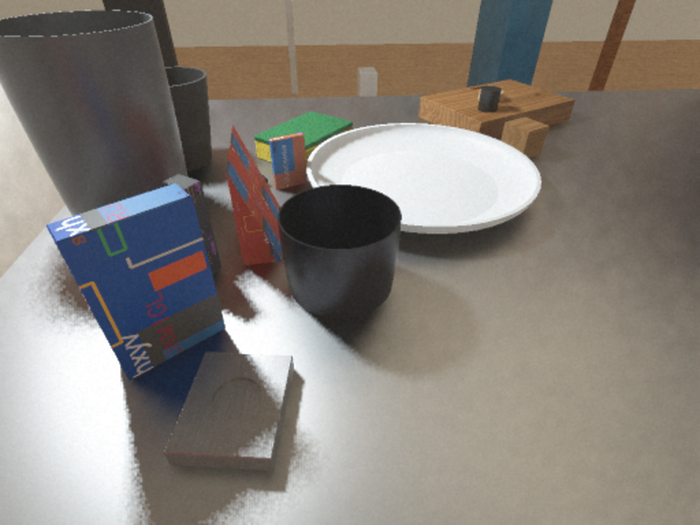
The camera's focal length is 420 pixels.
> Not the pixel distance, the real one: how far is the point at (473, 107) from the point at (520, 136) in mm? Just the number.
109
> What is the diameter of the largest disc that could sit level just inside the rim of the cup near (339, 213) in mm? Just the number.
88
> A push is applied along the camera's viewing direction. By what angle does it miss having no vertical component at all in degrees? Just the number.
38
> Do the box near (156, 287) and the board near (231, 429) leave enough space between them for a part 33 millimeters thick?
no
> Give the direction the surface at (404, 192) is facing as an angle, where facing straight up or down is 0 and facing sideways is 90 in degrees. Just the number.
0
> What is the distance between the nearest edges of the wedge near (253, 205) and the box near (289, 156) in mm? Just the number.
30
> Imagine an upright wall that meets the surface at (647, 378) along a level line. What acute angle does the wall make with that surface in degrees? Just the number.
90
